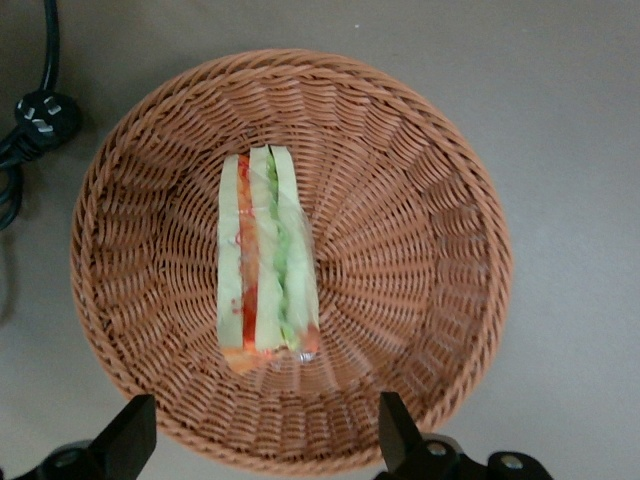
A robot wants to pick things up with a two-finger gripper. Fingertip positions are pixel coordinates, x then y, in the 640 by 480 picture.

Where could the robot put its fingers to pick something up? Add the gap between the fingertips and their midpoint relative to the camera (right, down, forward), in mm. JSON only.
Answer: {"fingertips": [[210, 253], [329, 246]], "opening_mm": 77, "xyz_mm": [-34, 3, 251]}

